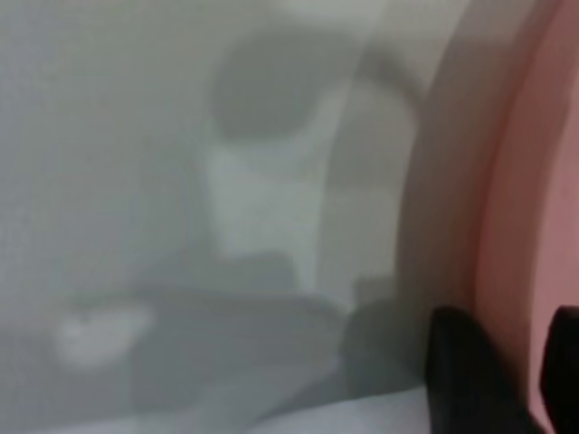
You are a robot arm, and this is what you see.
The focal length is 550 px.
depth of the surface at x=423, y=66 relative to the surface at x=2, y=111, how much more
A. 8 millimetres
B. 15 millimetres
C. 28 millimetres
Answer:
C
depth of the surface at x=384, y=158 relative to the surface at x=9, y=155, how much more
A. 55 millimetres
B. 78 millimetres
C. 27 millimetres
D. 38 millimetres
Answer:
C
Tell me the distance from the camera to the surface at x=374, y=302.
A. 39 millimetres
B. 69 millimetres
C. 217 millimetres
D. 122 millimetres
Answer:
D
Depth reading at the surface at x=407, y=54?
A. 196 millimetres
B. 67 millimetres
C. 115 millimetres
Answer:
C
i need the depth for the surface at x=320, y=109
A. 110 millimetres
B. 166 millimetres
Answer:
A
